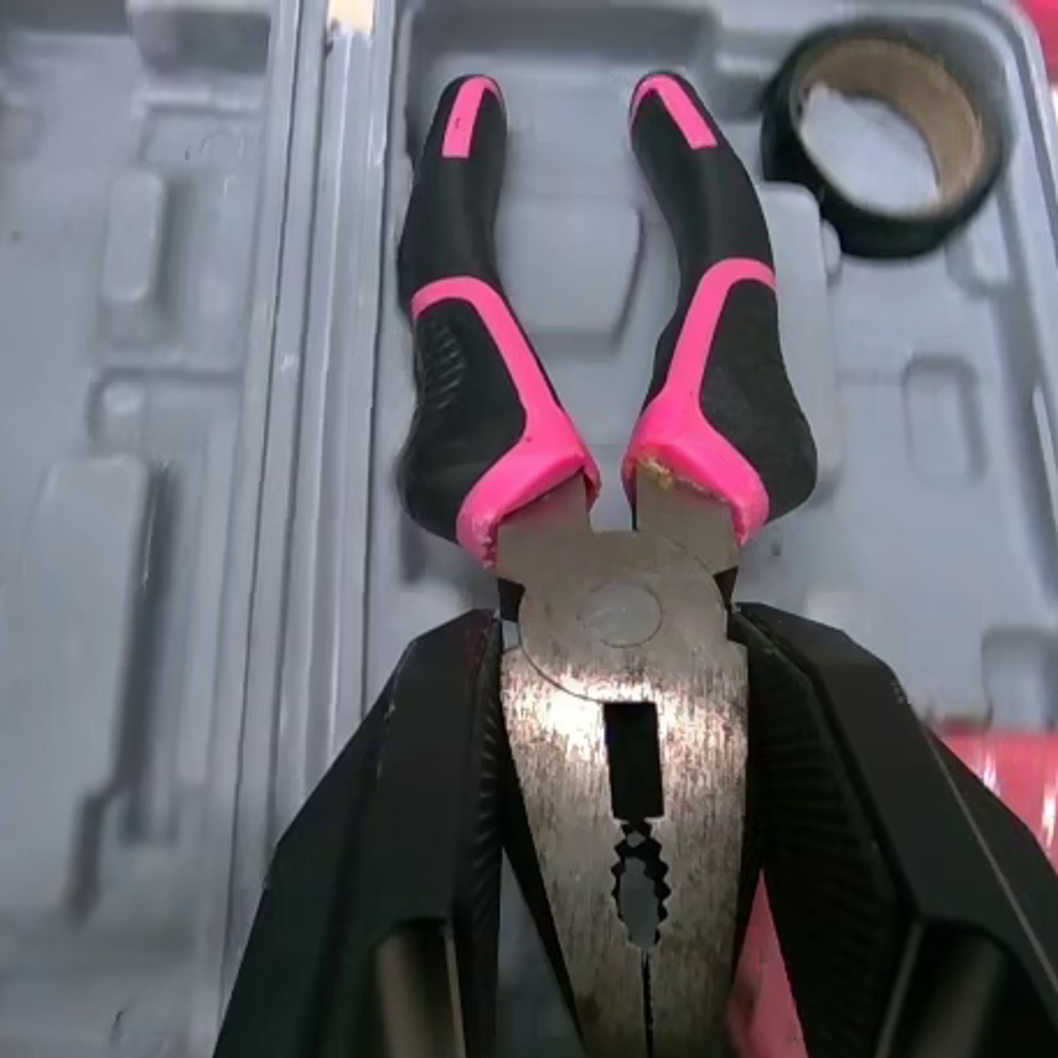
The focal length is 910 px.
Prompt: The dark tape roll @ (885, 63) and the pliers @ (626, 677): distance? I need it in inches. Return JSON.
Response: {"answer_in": 5.5}

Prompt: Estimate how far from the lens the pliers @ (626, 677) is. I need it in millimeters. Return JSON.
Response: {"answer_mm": 83}

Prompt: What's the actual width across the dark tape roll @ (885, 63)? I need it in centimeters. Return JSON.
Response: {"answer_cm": 4.2}

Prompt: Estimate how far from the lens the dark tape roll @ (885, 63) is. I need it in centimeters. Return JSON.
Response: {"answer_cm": 16.2}

